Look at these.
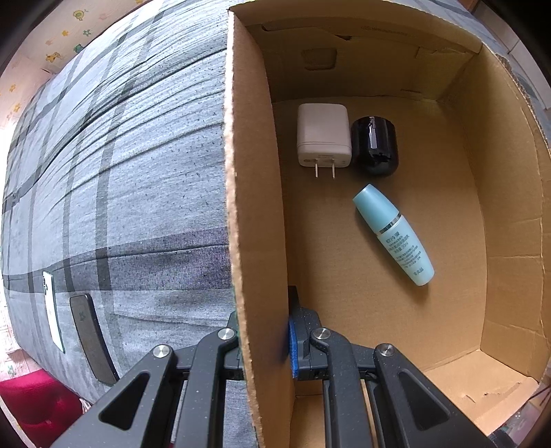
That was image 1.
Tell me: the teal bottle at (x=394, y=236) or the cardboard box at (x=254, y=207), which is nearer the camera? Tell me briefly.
The cardboard box sits closer.

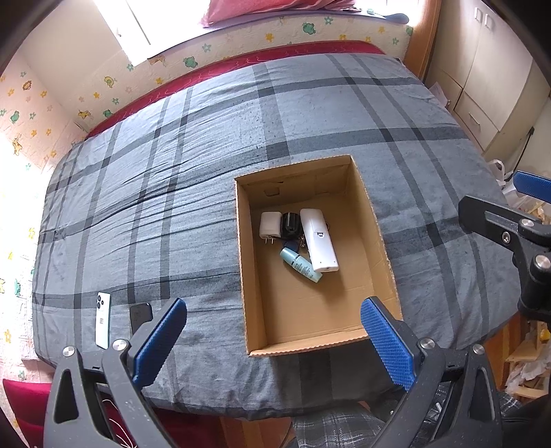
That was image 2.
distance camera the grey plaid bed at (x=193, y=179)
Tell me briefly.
Maybe 54.1 centimetres.

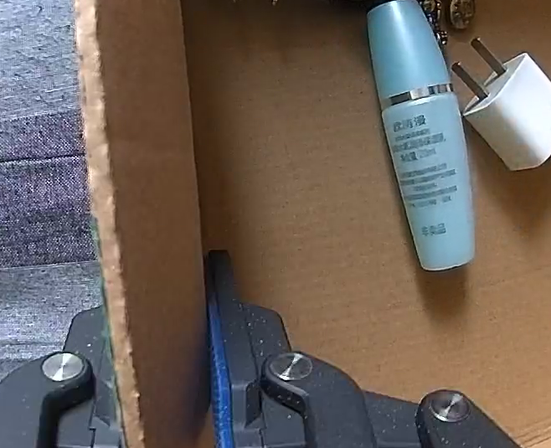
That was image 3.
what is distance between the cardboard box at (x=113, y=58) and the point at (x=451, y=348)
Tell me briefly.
Around 16.6 centimetres, point to point.

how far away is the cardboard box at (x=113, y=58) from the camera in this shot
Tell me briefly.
Its depth is about 6.6 centimetres.

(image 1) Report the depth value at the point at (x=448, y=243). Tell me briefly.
14.3 centimetres or so.

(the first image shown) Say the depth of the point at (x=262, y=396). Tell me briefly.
Maybe 6.2 centimetres.

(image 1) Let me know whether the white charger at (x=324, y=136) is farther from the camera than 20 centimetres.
nope

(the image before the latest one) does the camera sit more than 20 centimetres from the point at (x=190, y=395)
yep

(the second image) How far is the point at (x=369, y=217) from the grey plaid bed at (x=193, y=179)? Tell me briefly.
roughly 45.6 centimetres

